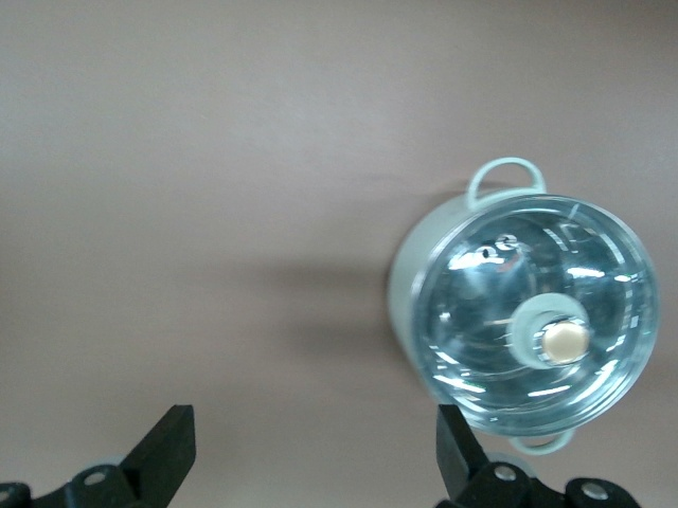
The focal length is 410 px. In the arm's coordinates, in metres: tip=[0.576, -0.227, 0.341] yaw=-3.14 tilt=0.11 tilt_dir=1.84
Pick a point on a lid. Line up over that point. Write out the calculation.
Lid: at (535, 322)
Going straight down, the gripper lands at: (325, 254)
Gap right in the image ≈ 0.177 m
Gap up in the image ≈ -0.030 m
Image right, in the arm's axes = (cos(yaw), sin(yaw)) = (cos(-3.14), sin(-3.14)) = (-1.000, -0.002)
Image up, in the arm's axes = (-sin(yaw), cos(yaw)) = (0.002, -1.000)
Move = gap right · image right + gap up · image up = 0.177 · (-1.000, -0.002) + (-0.030) · (0.002, -1.000) = (-0.177, 0.030) m
Goal = tip + move = (0.576, -0.227) + (-0.177, 0.030) = (0.399, -0.197) m
Distance to move = √((-0.177)² + 0.030²) = 0.180 m
Lined up to begin with (within 0.02 m)? 0.180 ≥ 0.02, so no
